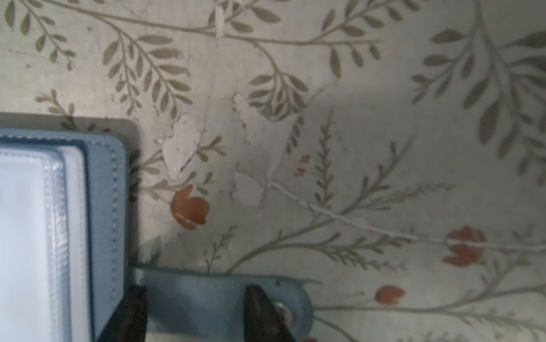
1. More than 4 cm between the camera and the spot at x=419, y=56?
yes
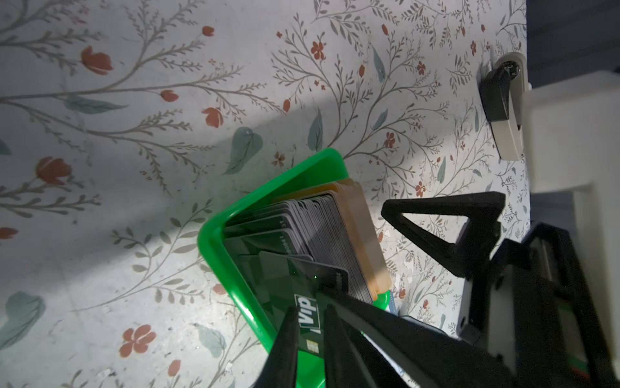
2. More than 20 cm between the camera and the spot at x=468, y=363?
no
